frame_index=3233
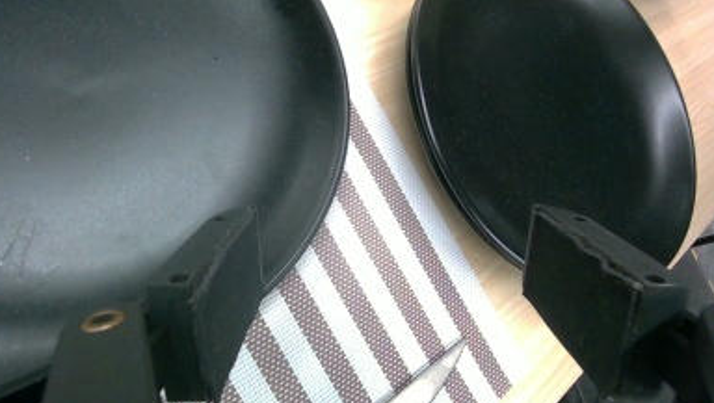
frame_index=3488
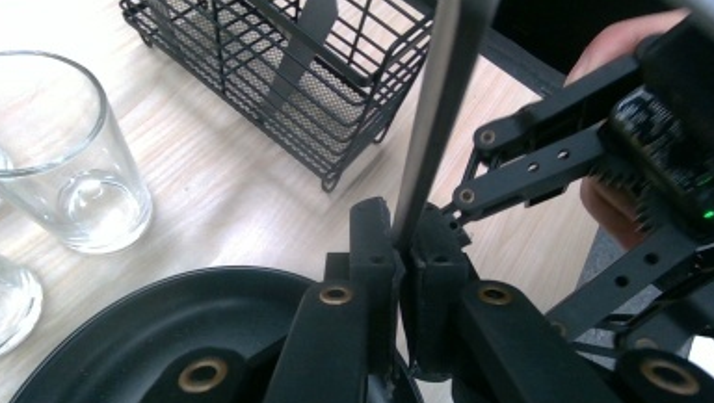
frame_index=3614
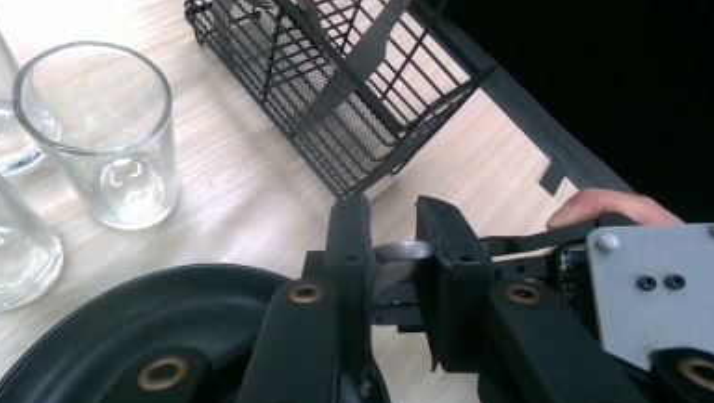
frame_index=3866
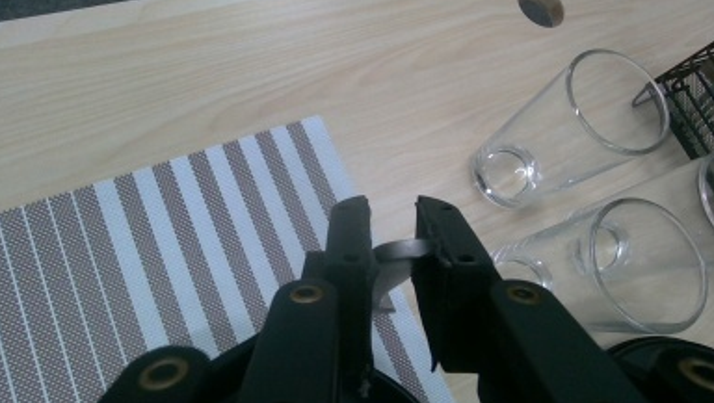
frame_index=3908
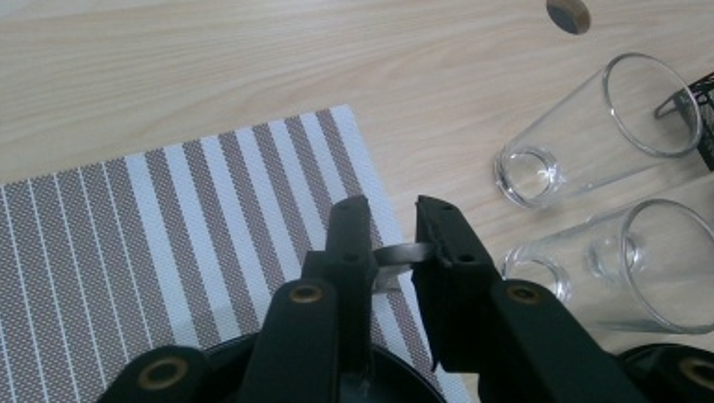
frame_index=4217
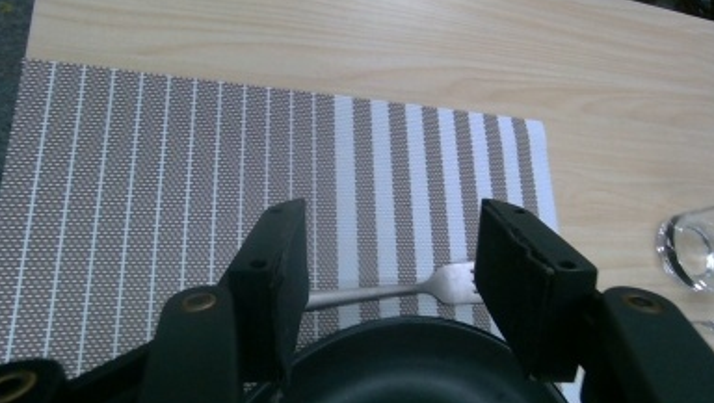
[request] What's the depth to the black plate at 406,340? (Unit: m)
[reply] 0.192
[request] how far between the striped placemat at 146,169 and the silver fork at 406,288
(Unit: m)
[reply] 0.147
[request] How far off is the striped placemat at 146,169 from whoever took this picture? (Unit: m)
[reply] 0.195
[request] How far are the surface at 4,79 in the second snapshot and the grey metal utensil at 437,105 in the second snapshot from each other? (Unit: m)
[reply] 0.211
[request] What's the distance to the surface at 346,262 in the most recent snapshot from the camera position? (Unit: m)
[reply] 0.215
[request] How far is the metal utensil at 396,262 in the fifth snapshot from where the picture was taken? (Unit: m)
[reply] 0.093
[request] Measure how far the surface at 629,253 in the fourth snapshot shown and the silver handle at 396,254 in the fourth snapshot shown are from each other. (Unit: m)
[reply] 0.192
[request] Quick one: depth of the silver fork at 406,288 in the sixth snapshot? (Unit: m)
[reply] 0.222
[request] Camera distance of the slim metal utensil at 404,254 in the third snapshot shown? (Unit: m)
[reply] 0.094
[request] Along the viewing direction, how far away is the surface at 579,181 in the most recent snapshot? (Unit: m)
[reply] 0.282
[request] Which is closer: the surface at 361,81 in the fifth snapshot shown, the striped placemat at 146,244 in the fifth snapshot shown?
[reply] striped placemat at 146,244 in the fifth snapshot shown
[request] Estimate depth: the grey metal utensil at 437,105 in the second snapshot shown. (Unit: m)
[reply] 0.056
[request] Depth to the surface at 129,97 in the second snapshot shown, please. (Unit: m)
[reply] 0.299
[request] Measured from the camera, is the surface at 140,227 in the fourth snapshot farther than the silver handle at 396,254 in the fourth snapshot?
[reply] yes
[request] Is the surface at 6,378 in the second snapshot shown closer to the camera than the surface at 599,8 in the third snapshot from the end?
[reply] yes
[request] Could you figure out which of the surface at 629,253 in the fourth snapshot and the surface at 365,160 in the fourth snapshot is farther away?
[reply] surface at 365,160 in the fourth snapshot
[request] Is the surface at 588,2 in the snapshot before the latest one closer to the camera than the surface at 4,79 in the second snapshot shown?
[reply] no
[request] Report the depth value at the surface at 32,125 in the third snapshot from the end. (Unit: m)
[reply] 0.244
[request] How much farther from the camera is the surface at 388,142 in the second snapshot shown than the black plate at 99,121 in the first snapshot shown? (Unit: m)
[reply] 0.187
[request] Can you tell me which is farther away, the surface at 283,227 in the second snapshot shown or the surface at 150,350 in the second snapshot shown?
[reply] surface at 283,227 in the second snapshot shown
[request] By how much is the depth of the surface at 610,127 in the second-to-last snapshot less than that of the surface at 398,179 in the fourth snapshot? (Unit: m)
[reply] 0.083
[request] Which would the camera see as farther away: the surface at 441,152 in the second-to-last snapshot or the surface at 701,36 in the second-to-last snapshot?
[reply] surface at 701,36 in the second-to-last snapshot
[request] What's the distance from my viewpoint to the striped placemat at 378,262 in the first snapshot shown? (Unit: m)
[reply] 0.194
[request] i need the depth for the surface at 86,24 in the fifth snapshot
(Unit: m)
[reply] 0.264
